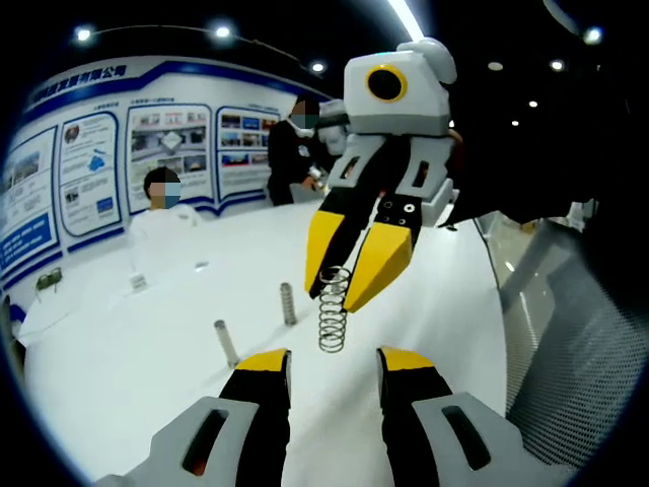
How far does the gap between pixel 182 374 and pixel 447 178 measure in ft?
0.974

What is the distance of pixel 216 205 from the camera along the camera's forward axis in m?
2.079

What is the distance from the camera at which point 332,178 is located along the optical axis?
138 millimetres

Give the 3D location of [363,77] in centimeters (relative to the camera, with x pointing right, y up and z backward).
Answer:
(2.2, 11.0, -10.4)

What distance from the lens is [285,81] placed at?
2316 millimetres

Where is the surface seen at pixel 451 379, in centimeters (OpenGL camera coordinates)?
(12.2, -13.1, -16.0)

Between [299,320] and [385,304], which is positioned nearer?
[299,320]

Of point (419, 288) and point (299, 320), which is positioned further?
point (419, 288)

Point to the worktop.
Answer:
(122, 374)

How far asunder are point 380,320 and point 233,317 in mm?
204

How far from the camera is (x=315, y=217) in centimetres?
12.2

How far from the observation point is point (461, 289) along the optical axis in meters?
0.321

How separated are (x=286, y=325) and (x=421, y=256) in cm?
35.4

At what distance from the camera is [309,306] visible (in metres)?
0.304

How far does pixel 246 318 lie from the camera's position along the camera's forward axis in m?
0.274

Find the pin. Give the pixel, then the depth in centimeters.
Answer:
[290,302], 25.4 centimeters

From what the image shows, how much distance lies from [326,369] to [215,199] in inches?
91.65

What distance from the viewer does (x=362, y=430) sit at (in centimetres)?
12.5

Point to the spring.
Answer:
(333,322)
